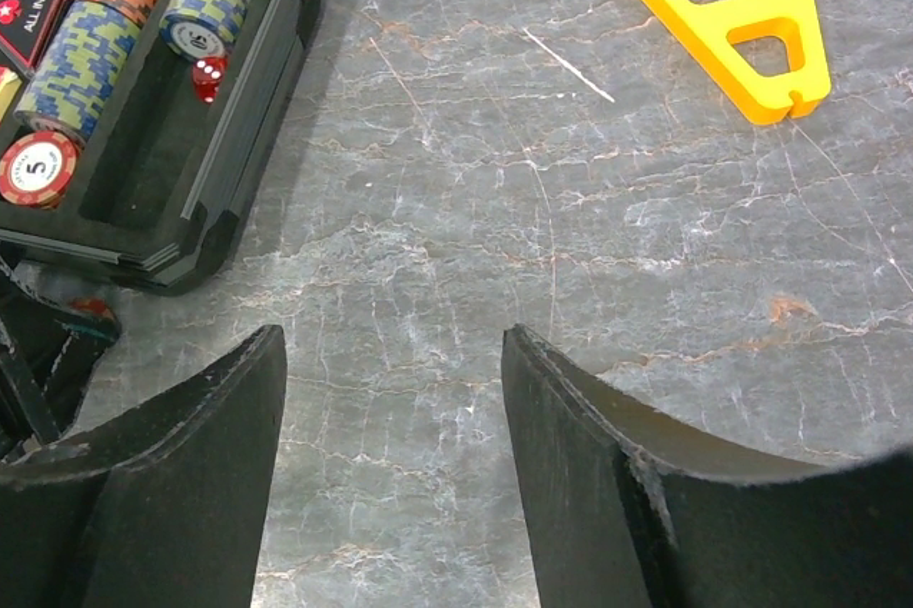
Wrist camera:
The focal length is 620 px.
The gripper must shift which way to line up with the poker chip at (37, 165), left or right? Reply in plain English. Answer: Horizontally, the poker chip at (37, 165) is offset from the gripper to the left.
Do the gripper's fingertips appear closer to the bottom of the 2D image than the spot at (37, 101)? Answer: Yes.
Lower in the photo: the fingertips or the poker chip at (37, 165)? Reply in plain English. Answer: The fingertips are lower in the photo.
